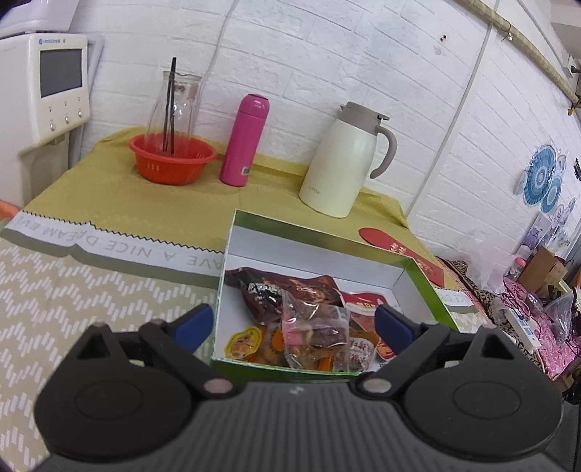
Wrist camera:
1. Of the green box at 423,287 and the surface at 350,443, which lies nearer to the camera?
The surface at 350,443.
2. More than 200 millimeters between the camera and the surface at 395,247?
Yes.
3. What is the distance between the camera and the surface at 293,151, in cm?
63.4 centimeters.
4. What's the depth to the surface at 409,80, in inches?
22.4 inches.
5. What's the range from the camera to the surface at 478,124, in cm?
66.4 centimeters.
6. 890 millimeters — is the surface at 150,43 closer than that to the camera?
Yes.
